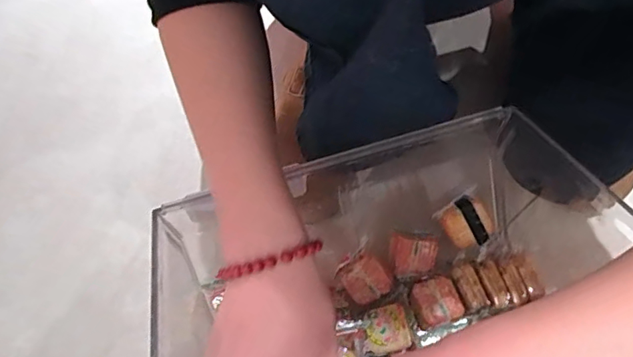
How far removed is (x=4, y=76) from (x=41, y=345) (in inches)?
13.37

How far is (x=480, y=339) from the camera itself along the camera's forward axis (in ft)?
0.761

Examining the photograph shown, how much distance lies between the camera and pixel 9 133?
558 mm

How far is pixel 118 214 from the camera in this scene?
50.1cm

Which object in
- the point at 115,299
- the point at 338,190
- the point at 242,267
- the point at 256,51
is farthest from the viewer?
the point at 115,299

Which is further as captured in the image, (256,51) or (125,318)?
(125,318)

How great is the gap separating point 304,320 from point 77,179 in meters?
0.351

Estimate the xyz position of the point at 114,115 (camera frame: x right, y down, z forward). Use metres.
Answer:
(-0.238, -0.074, 0.565)

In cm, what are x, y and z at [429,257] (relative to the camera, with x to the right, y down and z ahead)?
(10.4, 7.3, 44.1)

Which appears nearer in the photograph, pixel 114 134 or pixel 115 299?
pixel 115 299

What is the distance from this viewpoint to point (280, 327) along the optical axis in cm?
28.5

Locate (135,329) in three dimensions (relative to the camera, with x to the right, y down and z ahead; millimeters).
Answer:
(-172, 143, 455)

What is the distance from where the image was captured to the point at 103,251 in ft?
1.581

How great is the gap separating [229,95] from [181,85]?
0.043 m

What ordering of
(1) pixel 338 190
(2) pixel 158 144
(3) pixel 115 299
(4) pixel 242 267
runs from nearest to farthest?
(4) pixel 242 267 → (1) pixel 338 190 → (3) pixel 115 299 → (2) pixel 158 144

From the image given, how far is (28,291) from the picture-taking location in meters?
0.472

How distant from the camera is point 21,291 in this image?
1.552ft

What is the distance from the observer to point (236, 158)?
0.315 meters

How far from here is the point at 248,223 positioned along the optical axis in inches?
11.85

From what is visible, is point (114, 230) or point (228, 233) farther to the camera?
point (114, 230)

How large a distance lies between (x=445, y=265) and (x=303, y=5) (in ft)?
1.027

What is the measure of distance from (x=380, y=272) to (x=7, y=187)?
0.414 metres

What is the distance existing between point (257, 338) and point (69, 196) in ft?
1.105
